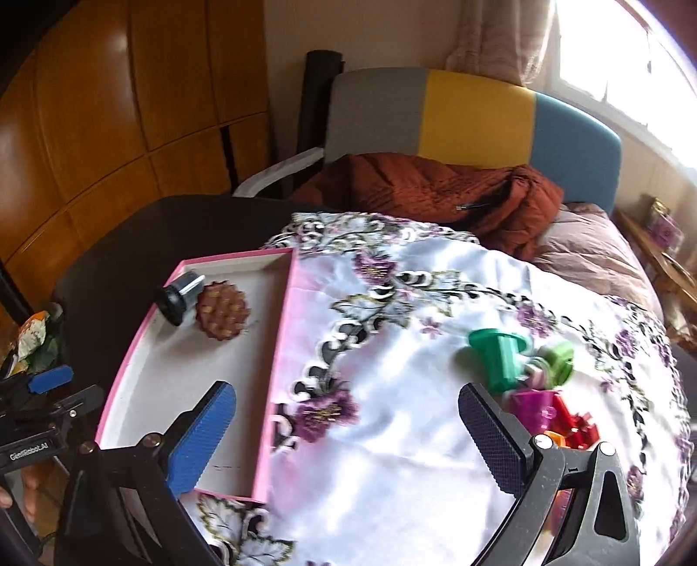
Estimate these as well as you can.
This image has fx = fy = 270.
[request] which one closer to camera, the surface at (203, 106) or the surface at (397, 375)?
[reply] The surface at (397, 375).
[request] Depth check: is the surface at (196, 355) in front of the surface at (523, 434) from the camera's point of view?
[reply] No.
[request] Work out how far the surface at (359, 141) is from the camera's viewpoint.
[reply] 33.9 inches.
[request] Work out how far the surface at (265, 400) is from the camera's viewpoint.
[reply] 8.9 inches.
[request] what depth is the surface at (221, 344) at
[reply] 10.8 inches.
